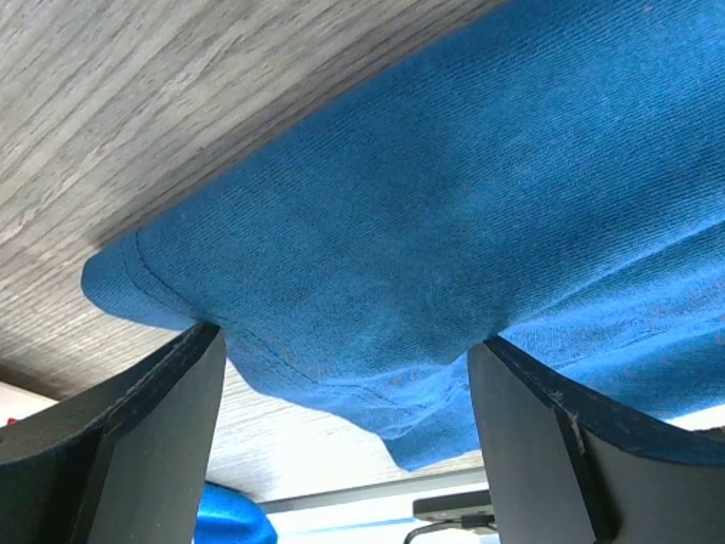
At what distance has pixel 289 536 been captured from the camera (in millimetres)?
511

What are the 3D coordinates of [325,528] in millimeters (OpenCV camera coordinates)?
(-32, 217, 475)

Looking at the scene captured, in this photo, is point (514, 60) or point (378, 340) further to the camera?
point (378, 340)

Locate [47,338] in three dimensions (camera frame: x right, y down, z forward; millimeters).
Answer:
(-108, 23, 190)

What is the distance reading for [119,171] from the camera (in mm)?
122

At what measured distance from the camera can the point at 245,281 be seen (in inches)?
5.12

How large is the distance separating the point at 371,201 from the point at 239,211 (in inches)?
1.11

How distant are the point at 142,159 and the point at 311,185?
0.038m

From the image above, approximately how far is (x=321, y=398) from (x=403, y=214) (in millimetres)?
84

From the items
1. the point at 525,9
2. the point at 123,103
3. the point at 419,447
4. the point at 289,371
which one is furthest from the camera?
the point at 419,447

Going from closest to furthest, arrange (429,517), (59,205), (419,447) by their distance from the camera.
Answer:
(59,205)
(419,447)
(429,517)

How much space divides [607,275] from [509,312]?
0.023 metres

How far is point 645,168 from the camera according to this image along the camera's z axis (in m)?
0.103

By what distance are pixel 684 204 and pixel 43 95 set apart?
0.122 meters

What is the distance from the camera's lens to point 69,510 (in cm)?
6.6

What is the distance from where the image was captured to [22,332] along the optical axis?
0.615 ft

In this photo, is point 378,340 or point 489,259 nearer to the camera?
point 489,259

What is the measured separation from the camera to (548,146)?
0.102 m

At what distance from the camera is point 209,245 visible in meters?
0.124

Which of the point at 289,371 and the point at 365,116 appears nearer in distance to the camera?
the point at 365,116

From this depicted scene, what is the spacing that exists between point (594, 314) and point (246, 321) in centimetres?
8.8

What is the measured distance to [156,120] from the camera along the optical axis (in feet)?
0.361

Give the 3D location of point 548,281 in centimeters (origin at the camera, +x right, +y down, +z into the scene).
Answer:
(4.0, 0.2, 12.2)
